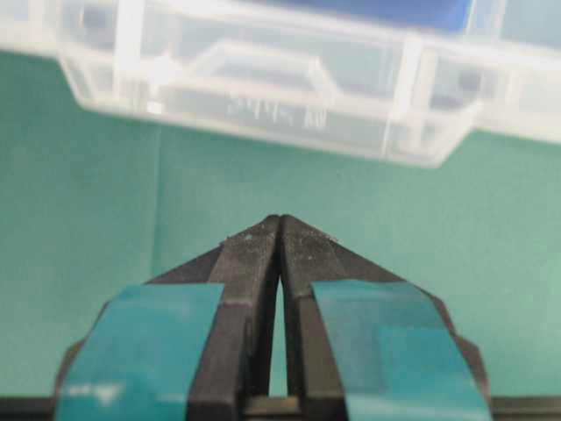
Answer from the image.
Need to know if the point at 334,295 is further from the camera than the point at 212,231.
Nope
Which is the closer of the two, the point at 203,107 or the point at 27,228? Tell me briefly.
The point at 203,107 is nearer.
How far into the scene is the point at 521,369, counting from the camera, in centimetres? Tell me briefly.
Roughly 31.0cm.
